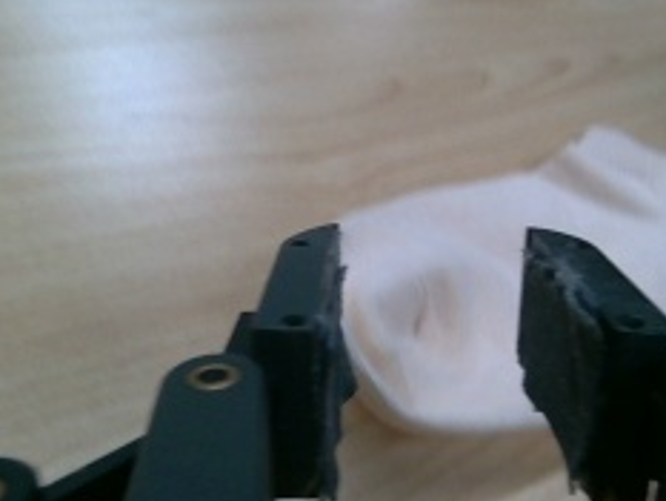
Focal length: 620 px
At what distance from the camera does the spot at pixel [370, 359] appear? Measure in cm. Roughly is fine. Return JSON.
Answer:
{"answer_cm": 14}
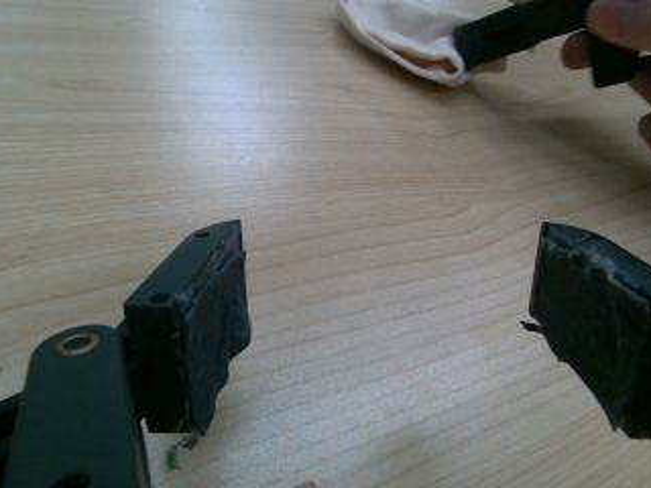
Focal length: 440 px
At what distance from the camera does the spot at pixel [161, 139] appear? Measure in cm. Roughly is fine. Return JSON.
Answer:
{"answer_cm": 17}
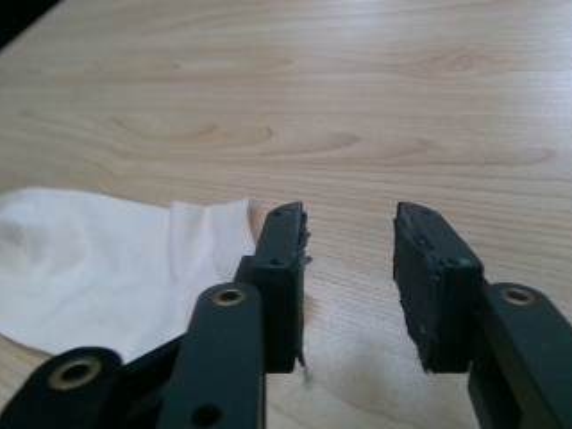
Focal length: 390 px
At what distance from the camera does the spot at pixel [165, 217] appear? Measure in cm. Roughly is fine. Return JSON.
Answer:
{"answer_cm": 21}
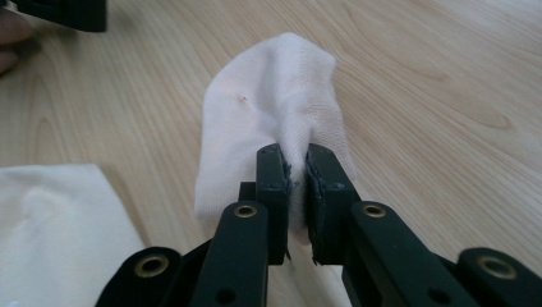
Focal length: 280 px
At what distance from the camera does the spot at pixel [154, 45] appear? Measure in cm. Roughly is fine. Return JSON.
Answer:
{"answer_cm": 21}
